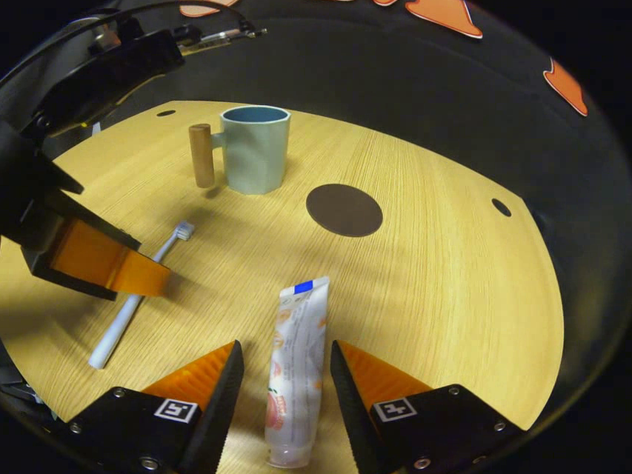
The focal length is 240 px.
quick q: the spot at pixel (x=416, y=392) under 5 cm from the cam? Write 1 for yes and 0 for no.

0

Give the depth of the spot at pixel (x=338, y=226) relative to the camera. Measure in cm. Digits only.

24.8

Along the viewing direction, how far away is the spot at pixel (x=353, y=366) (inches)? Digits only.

4.3

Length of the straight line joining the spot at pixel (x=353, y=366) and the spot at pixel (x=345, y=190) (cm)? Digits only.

23.6

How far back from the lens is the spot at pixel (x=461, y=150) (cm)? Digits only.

41.9

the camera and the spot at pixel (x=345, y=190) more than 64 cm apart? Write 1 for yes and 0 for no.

0

